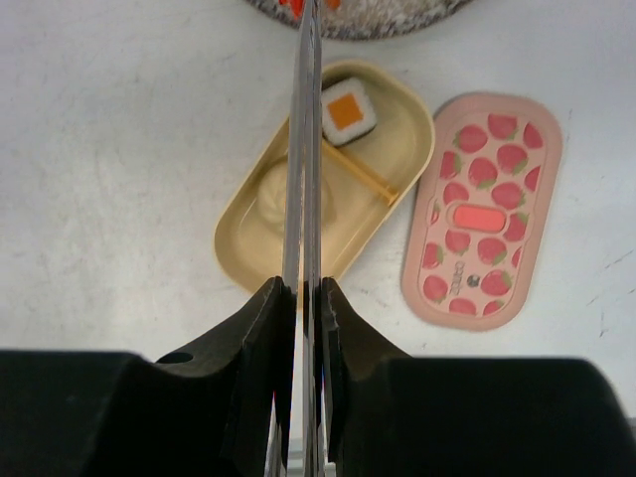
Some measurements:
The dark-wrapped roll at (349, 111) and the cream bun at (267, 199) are 88 mm apart.
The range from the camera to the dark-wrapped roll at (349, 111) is 286 mm.
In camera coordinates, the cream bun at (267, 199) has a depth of 294 mm.
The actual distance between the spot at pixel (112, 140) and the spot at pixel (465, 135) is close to 293 mm.
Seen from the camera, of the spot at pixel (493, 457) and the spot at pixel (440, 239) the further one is the spot at pixel (440, 239).
